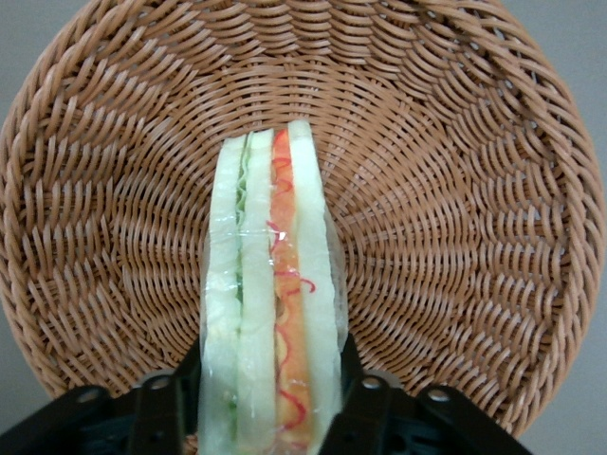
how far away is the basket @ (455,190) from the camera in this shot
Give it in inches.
8.1 inches
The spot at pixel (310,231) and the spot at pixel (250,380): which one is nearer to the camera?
the spot at pixel (250,380)
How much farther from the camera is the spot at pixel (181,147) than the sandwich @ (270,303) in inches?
3.0 inches
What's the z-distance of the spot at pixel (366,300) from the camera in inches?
8.7 inches
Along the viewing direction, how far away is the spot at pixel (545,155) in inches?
6.4 inches
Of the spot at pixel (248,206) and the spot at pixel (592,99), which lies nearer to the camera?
the spot at pixel (248,206)
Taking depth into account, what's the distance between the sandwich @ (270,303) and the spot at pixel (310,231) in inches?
1.3 inches
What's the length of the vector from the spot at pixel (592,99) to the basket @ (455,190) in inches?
3.7 inches
